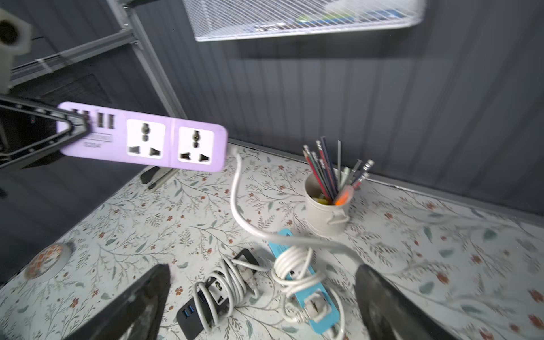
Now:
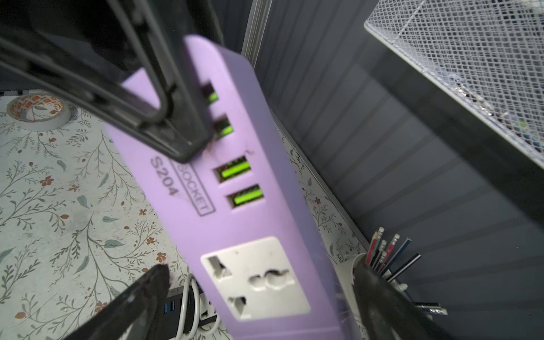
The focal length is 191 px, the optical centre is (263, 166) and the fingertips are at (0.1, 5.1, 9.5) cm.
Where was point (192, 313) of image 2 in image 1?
[208, 305]
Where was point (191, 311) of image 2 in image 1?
[206, 304]
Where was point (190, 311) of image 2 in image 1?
[206, 305]
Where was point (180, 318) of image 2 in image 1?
[199, 313]
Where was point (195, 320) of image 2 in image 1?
[213, 310]
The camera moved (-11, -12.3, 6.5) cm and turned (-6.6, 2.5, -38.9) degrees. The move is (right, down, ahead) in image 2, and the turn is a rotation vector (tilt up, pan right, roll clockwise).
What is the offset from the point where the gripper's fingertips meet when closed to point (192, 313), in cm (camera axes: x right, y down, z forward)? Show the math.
Match in image 1: (208, 305)
Lens distortion: small
Without the rotation = (208, 305) rotated by (6.6, -2.5, 38.9) degrees = (137, 214)
Shift in y = 214 - 313 = -99 px
Pixels from centre = 214 - 166 = 48 px
Depth = (focal length · move down - pixels from centre · move ahead) / shift = (191 · (-12.3) - 48 · 6.5) / (-99) = (-2349.3 - 312) / (-99) = -2661.3 / (-99) = 26.9 cm
Right of the camera ≈ -10.0 cm
Down from the camera ≈ 19.3 cm
From the fingertips = (right, down, depth) - fingertips = (-10.0, 19.3, 26.9) - (0.1, 5.1, 9.5) = (-10.1, 14.2, 17.4) cm
Would the fingertips close on that exact spot? no
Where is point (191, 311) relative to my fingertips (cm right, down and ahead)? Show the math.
Match in image 1: (206, 304)
Lens distortion: small
Without the rotation = (206, 304) rotated by (6.6, -2.5, 38.9) degrees = (136, 212)
Shift in y = 212 - 311 = -99 px
Pixels from centre = 212 - 166 = 46 px
Depth = (focal length · move down - pixels from centre · move ahead) / shift = (191 · (-12.3) - 46 · 6.5) / (-99) = (-2349.3 - 299) / (-99) = -2648.3 / (-99) = 26.8 cm
Right of the camera ≈ -10.1 cm
Down from the camera ≈ 19.0 cm
From the fingertips = (right, down, depth) - fingertips = (-10.1, 19.0, 26.8) - (0.1, 5.1, 9.5) = (-10.2, 13.9, 17.3) cm
Would the fingertips close on that exact spot? no
